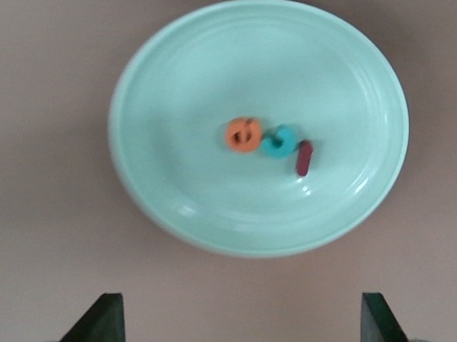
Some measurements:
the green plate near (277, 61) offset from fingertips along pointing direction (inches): 4.4
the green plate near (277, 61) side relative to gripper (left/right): right
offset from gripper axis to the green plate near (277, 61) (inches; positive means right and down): 0.6, -4.3
